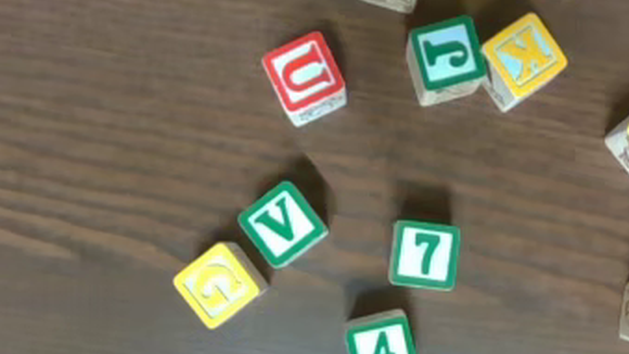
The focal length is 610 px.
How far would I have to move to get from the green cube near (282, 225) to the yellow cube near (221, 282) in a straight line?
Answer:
3.9 centimeters.
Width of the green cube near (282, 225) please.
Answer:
3.0 centimeters.
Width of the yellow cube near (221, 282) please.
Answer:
3.3 centimeters.
